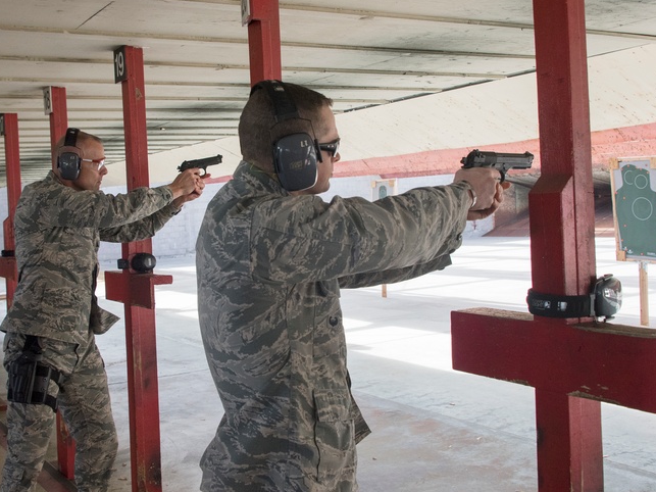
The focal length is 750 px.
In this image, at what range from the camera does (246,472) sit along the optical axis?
151cm

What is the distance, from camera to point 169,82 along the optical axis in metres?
4.59

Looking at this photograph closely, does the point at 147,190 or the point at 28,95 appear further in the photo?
the point at 28,95

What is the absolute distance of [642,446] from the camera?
4.72 metres

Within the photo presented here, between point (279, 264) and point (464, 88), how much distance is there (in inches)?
183

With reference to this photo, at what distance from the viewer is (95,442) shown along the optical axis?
125 inches

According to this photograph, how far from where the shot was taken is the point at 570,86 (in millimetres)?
1497

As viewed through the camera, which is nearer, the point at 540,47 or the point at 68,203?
the point at 540,47

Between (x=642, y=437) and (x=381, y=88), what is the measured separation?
114 inches

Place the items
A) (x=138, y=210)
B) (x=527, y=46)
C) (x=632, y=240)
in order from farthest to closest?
1. (x=632, y=240)
2. (x=527, y=46)
3. (x=138, y=210)

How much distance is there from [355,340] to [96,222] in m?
6.05

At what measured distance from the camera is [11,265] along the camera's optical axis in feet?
15.0

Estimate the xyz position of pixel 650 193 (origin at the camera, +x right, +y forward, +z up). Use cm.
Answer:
(357, 863, 59)

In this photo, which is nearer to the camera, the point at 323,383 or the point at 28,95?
the point at 323,383

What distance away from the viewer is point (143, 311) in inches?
133

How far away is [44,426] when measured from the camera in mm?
2919

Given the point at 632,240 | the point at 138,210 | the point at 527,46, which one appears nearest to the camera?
the point at 138,210

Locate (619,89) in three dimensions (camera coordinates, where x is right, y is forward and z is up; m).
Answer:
(1.92, 5.10, 1.04)

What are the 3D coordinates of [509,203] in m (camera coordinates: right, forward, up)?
(5.75, 24.38, 1.36)

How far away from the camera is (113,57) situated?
12.1ft

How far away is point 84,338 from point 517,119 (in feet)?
13.4

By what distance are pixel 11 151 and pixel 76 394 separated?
9.17 ft

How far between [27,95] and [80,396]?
2353 millimetres
